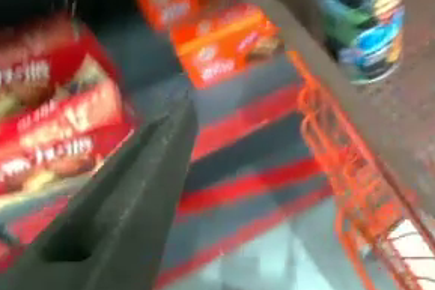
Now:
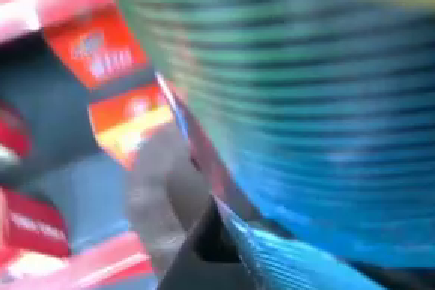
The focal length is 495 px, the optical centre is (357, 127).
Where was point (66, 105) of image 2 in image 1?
[144, 45]
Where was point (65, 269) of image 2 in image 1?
hidden
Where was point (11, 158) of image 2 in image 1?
[111, 80]
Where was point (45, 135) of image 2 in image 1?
[131, 67]
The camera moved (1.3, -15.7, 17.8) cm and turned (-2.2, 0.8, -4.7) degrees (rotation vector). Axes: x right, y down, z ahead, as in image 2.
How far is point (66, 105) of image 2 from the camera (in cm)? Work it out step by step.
Same point in image 1: (144, 45)
Lens distortion: small
With the camera's turn undone = (144, 45) rotated by (2.2, -0.8, 4.7) degrees = (142, 7)
Parallax in y = 7 − 105 = -98 px
Pixels from centre = 7 − 127 = -120 px
Depth = (focal length × move down − pixels from centre × move ahead) ÷ parallax = (495 × (-15.7) − (-120) × 17.8) ÷ (-98) = (-7771.5 − (-2136)) ÷ (-98) = -5635.5 ÷ (-98) = 57.5 cm
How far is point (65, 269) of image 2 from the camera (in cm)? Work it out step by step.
Same point in image 1: hidden, so can't triangulate
Depth ≈ 49.4 cm
